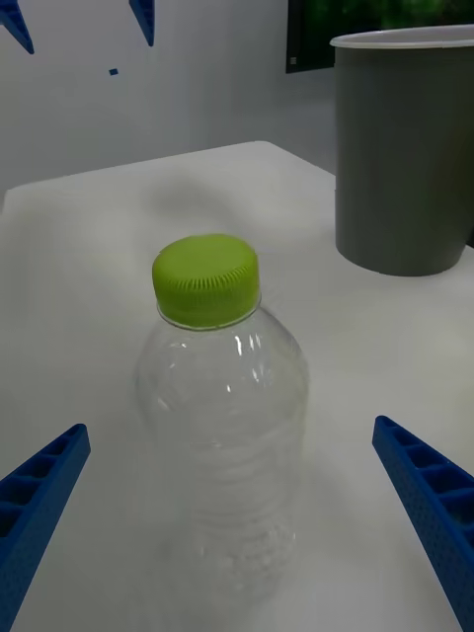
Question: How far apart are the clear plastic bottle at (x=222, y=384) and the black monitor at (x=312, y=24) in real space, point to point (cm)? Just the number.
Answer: 162.5

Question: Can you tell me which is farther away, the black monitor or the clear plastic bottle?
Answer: black monitor

